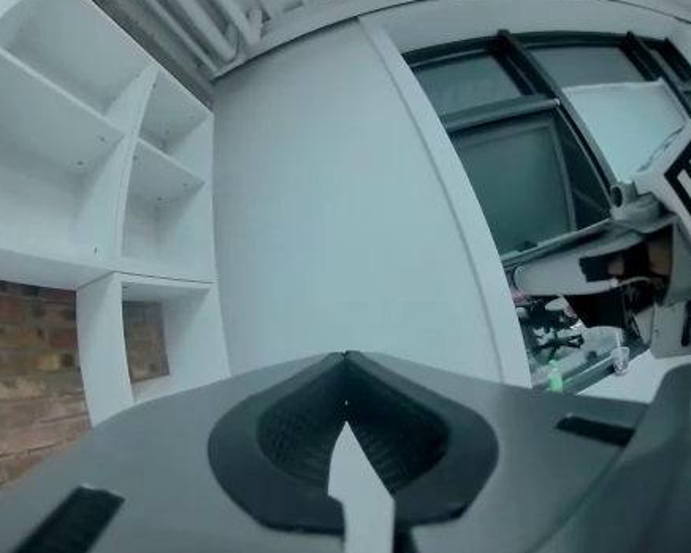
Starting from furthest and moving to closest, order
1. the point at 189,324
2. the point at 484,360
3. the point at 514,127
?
1. the point at 514,127
2. the point at 484,360
3. the point at 189,324

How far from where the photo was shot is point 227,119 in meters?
1.050

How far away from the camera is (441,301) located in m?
0.760

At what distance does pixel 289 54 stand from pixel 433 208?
1.243 meters

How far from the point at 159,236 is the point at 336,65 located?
1136mm

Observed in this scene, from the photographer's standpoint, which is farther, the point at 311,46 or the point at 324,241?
the point at 311,46

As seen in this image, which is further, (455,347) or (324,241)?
(324,241)

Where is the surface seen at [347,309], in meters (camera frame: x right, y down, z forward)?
(0.008, 0.116, 0.827)

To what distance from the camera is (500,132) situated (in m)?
1.060

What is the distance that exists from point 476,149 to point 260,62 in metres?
1.398

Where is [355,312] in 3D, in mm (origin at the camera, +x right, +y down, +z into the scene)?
(35, 126, 819)

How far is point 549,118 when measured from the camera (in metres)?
0.955

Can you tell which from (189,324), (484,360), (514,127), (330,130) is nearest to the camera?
(189,324)

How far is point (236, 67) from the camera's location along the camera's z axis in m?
1.100

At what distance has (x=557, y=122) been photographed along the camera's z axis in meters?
0.938

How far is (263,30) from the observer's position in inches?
36.46

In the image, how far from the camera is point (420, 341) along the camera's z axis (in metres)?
0.764

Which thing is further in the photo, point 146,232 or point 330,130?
point 330,130

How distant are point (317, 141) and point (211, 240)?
2.007ft

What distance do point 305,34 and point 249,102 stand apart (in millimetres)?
577

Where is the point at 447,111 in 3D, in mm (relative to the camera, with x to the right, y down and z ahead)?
(637, -1000, 1189)

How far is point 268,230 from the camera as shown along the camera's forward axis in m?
0.923

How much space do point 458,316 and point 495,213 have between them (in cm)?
74.1
